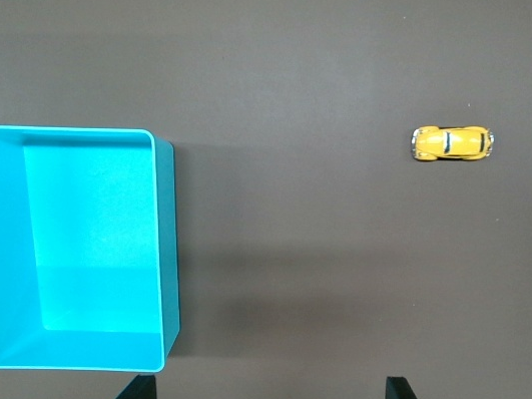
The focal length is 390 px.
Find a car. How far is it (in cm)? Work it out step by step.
Position in the image: (453, 143)
Edge pixels: (411, 143), (493, 143)
Size in pixels = 493 - 411 = 82 px
Real size ≈ 11.6 cm
Distance from the camera = focal length * real size / size in pixels = 390 * 11.6 / 82 = 55.2 cm
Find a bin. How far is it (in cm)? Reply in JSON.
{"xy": [165, 245], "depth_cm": 52.3}
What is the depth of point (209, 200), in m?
0.575
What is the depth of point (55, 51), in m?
0.535
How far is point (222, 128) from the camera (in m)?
0.555
